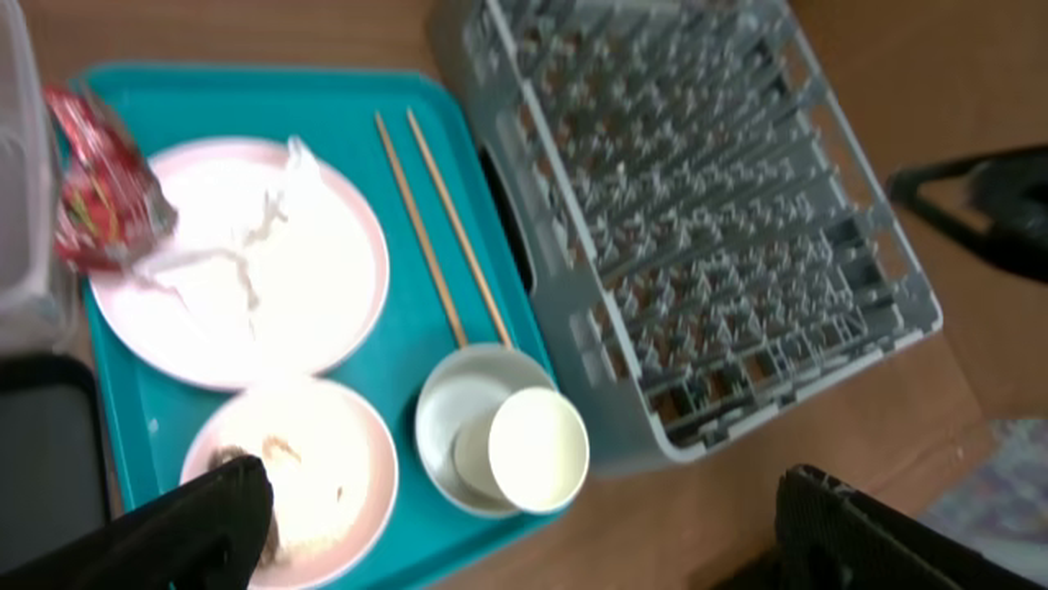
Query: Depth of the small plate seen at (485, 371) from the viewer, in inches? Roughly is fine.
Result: 17 inches
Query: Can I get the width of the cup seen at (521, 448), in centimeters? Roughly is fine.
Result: 8 centimeters
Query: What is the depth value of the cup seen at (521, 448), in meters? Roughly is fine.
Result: 0.35 meters
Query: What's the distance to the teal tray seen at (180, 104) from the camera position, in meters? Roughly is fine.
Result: 0.40 meters
